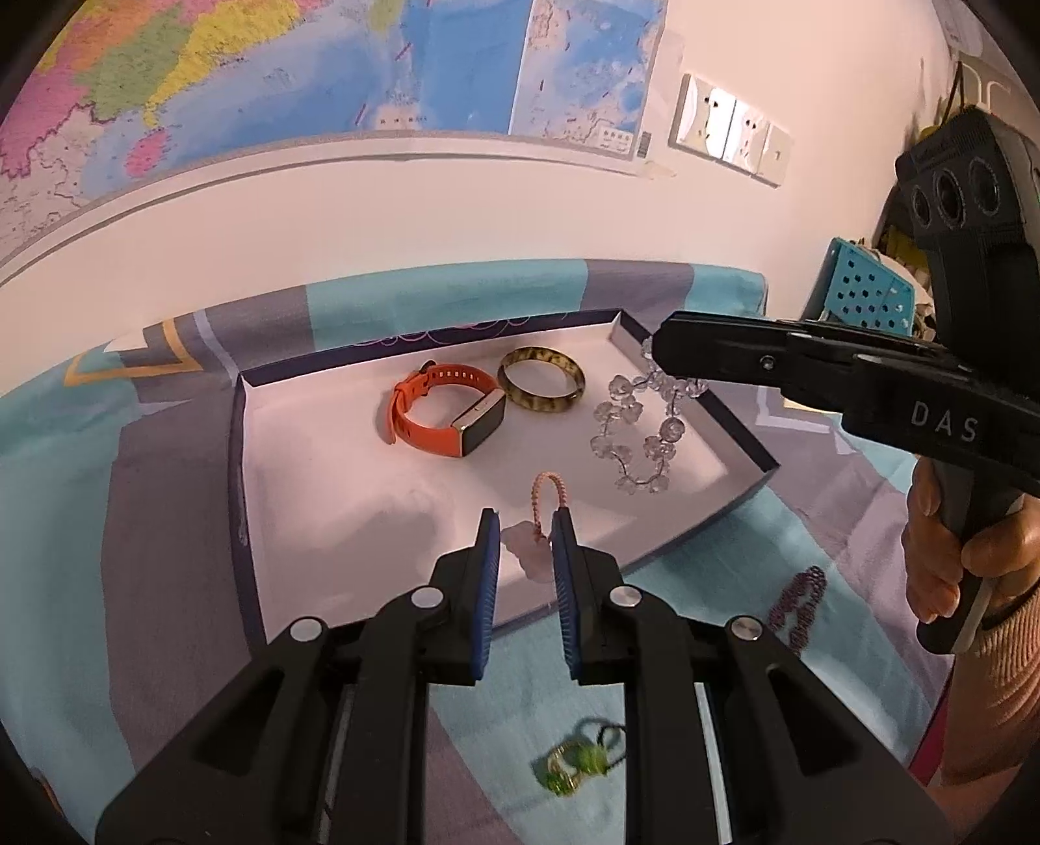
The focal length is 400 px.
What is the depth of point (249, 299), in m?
0.24
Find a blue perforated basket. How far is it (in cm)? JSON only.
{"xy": [853, 288], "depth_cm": 59.1}
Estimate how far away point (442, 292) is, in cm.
30.7
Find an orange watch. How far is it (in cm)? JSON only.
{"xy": [453, 441], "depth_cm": 21.2}
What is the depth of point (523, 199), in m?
0.30
